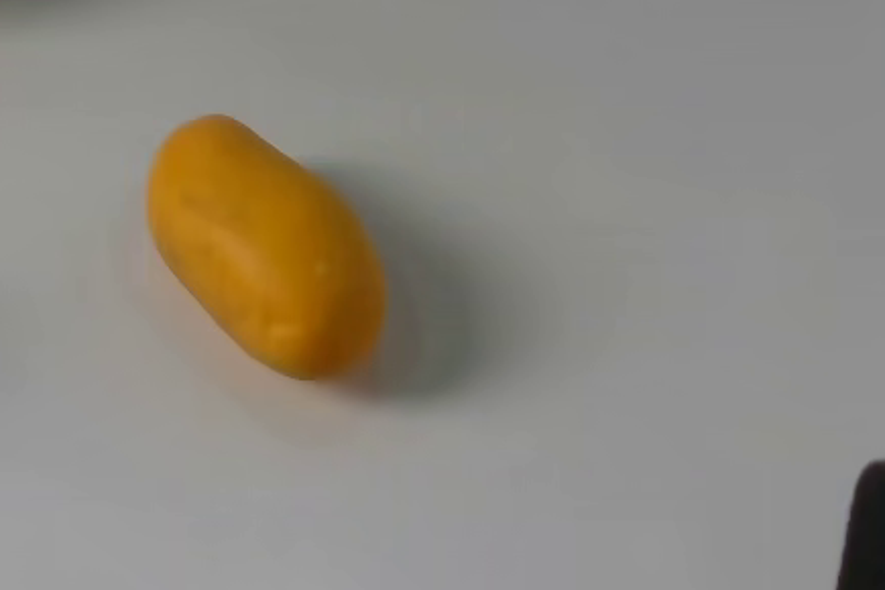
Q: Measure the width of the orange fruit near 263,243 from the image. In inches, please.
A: 2.4 in
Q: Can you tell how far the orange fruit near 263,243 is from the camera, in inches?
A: 16.2 in
